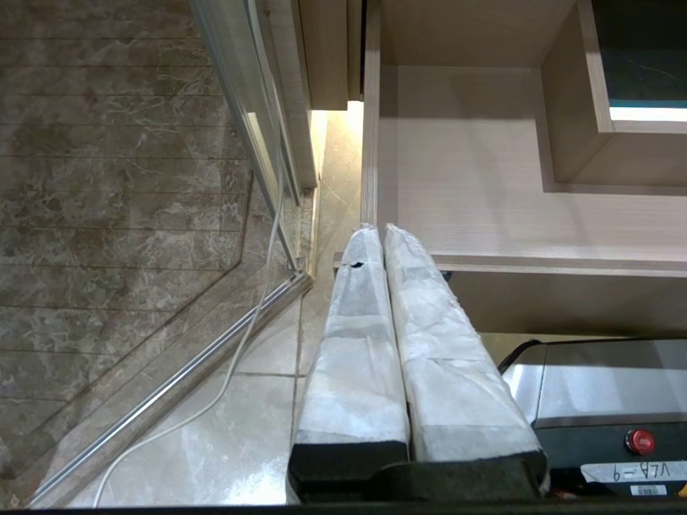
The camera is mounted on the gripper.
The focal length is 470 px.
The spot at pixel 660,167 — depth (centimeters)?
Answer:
58.7 cm
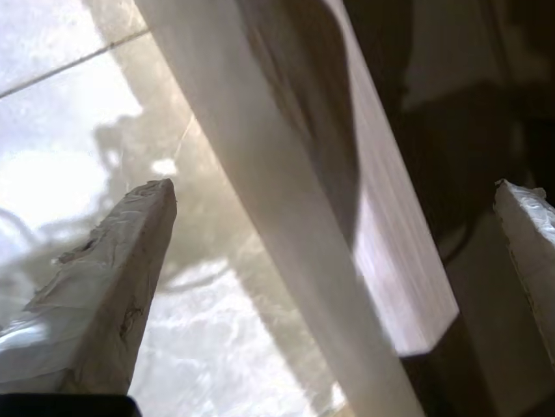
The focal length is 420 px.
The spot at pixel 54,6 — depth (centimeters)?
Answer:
45.7 cm
